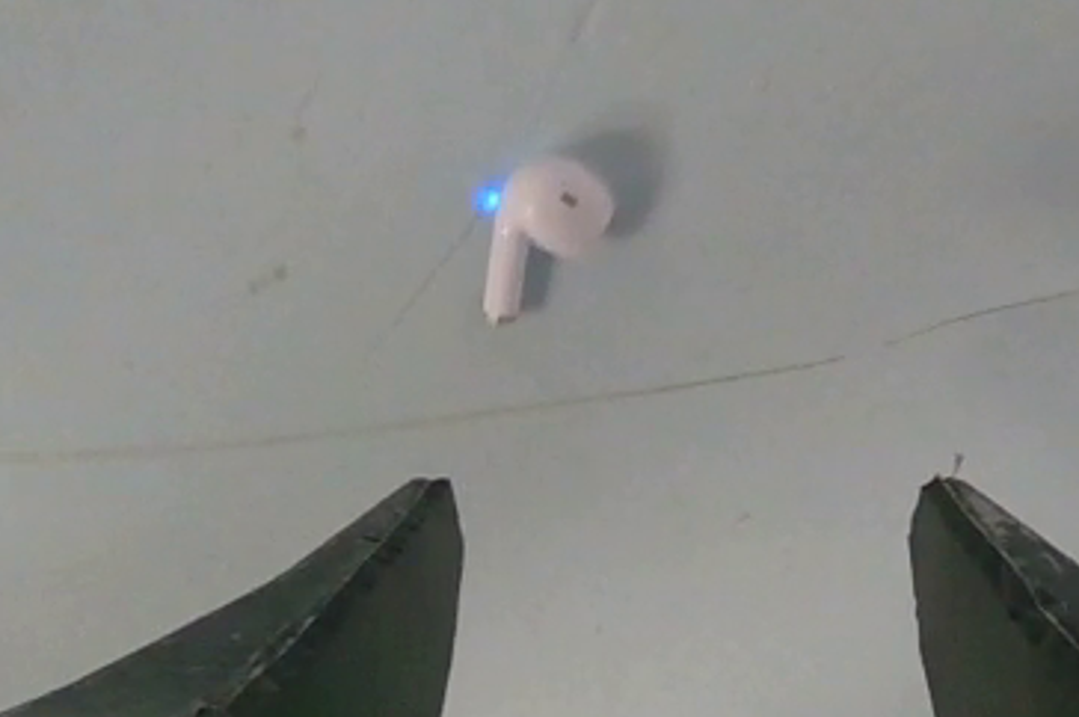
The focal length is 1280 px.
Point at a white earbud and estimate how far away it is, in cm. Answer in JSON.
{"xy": [552, 211], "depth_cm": 21.2}
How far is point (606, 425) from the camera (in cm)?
23.3
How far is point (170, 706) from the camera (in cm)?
8.1
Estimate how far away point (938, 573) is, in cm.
13.4
